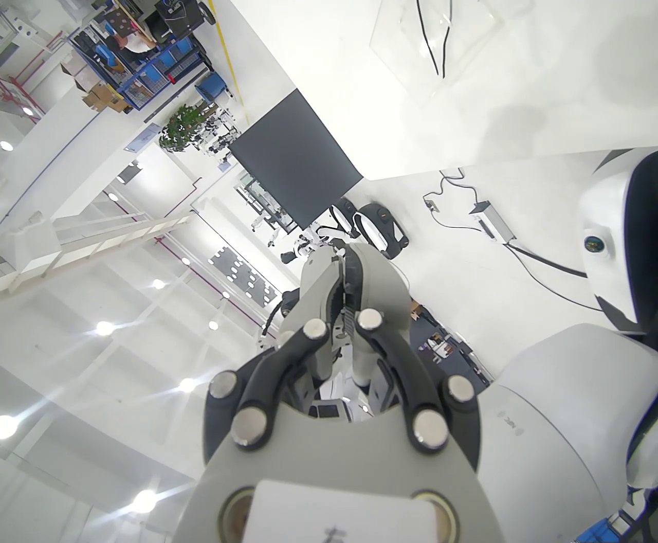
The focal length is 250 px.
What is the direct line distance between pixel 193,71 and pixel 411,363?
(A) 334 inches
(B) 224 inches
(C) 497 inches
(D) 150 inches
B
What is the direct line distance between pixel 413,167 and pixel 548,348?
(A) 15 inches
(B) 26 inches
A
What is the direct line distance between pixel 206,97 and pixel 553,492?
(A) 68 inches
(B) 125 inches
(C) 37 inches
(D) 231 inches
D
